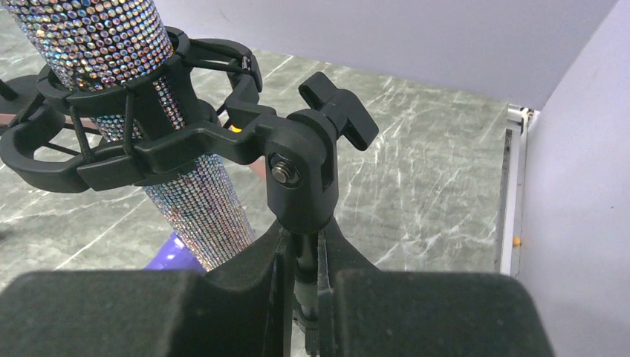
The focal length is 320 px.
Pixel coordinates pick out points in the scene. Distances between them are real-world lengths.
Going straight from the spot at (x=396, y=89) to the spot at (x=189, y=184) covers 38.2 cm.
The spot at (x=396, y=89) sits 46.3 cm from the camera.
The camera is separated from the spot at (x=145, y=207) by 37.3 cm.
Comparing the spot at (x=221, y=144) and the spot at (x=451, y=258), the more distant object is the spot at (x=451, y=258).
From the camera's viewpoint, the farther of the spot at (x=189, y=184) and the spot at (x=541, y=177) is the spot at (x=541, y=177).
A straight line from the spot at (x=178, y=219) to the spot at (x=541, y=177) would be 38.5 cm long.
